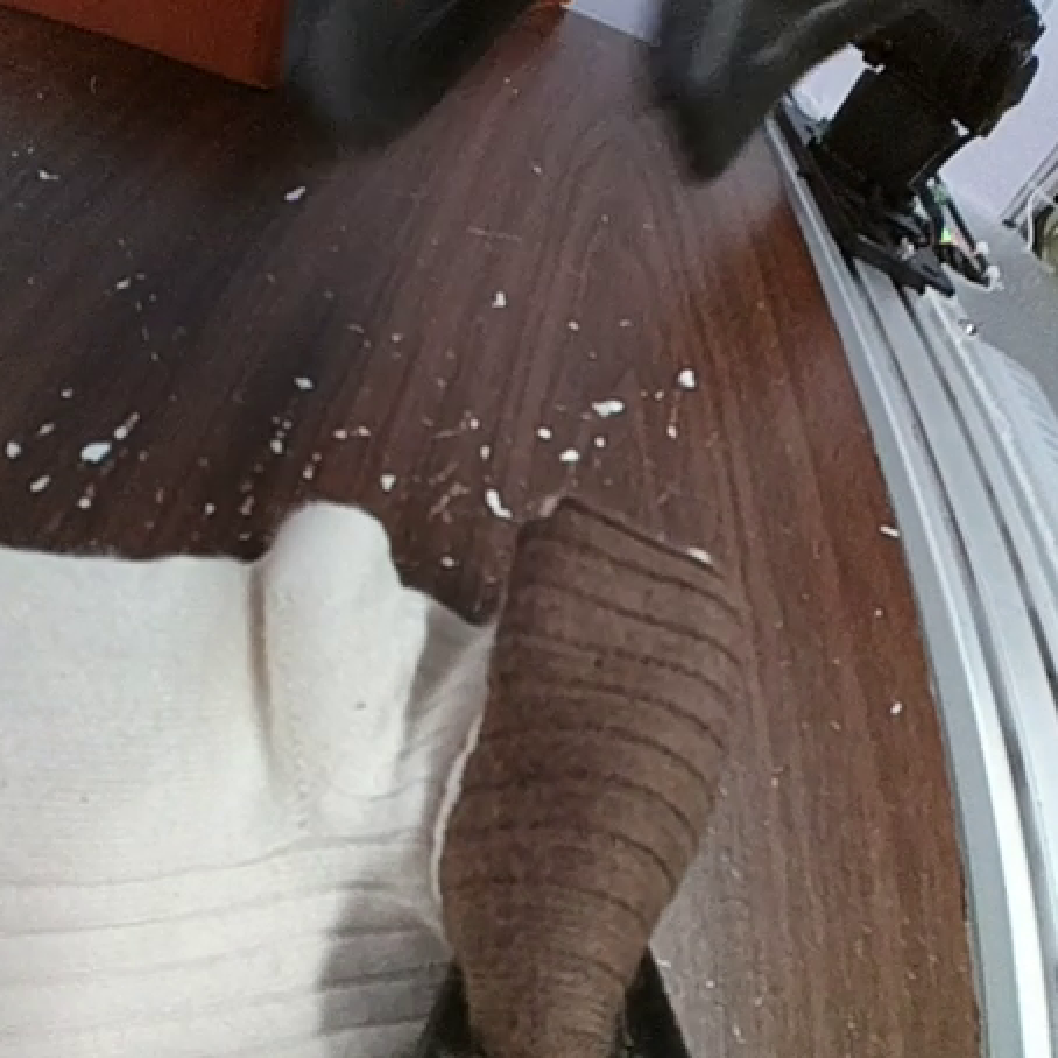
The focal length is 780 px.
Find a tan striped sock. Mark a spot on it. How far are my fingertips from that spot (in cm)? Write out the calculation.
Where the fingertips would meet: at (550, 972), depth ≈ 9.3 cm
Tan striped sock: at (618, 667), depth ≈ 9.3 cm
Forward = object depth - fingertip depth = 9.3 - 9.3 = 0.0 cm
Right of the fingertips ≈ 0.8 cm
Down from the fingertips ≈ -4.1 cm
Total distance = √(forward² + right² + down²) = √(0.0² + 0.8² + (-4.1)²) = 4.2 cm
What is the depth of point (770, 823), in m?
0.13
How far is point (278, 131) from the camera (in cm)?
20.2
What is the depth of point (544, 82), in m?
0.30
